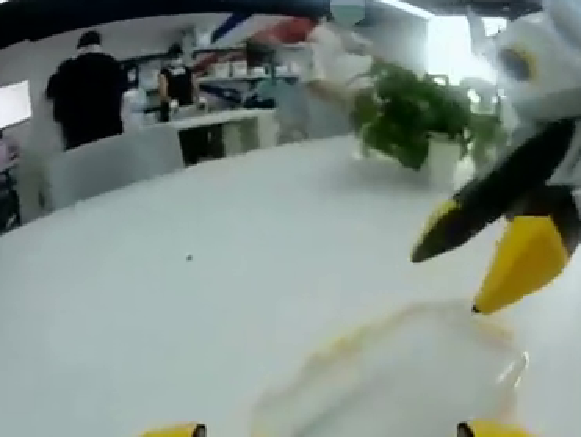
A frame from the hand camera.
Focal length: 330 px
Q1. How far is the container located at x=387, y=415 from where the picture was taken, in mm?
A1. 212 millimeters

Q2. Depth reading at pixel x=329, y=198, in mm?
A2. 670 millimeters

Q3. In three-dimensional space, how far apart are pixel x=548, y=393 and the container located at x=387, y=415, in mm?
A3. 153 millimeters

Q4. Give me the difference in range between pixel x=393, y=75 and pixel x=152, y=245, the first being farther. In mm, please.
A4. 146 millimeters

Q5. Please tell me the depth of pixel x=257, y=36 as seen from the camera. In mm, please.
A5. 4086 millimeters

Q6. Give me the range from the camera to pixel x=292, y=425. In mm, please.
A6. 215 millimeters

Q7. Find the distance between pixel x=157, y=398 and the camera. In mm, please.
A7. 243 millimeters

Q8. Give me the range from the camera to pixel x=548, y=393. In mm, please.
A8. 193 millimeters

